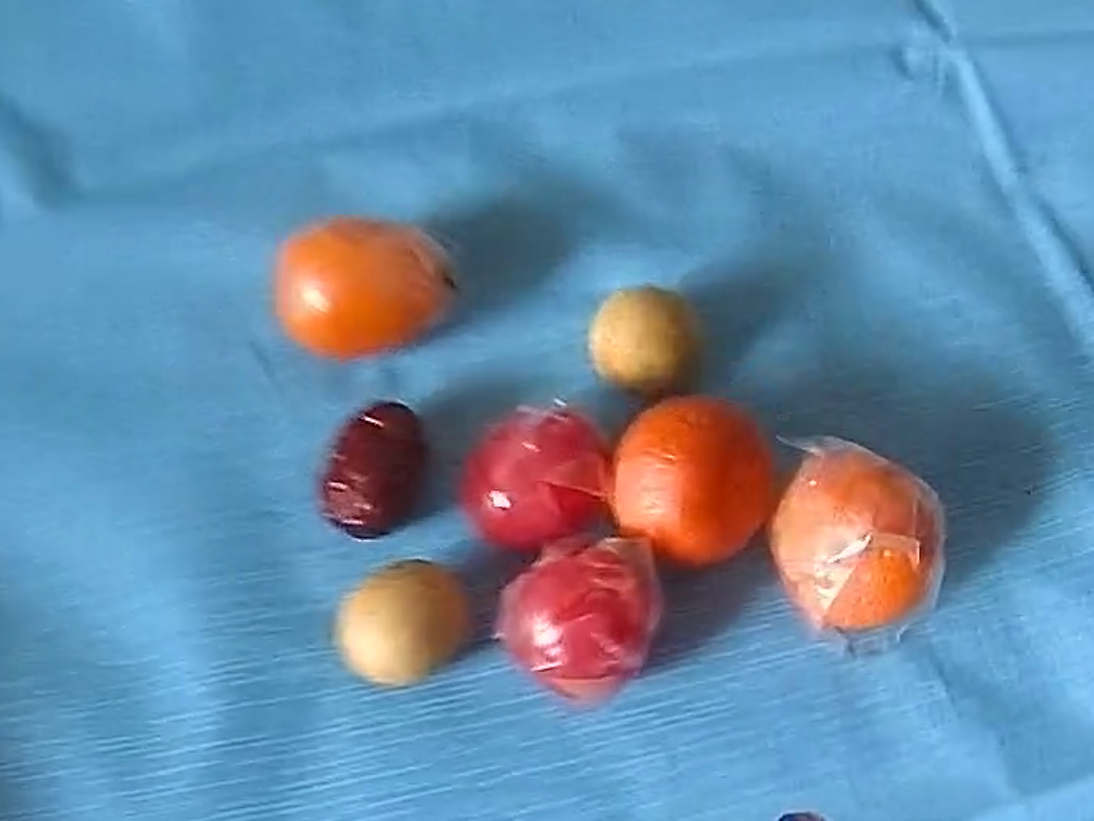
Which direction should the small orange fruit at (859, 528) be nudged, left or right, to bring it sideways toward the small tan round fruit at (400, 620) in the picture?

Left

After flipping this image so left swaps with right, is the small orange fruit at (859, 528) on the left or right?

Left

